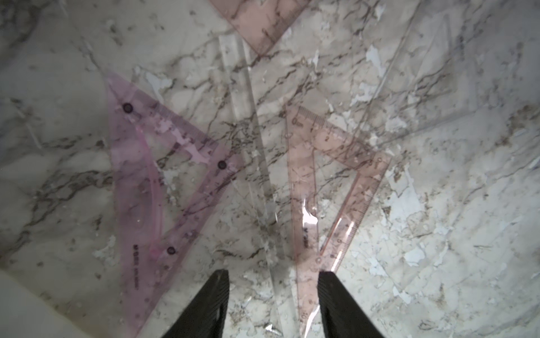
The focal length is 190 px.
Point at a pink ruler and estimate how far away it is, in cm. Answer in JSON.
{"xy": [154, 251], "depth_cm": 10.3}
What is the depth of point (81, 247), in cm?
9.7
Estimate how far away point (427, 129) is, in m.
0.11
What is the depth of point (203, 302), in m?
0.07
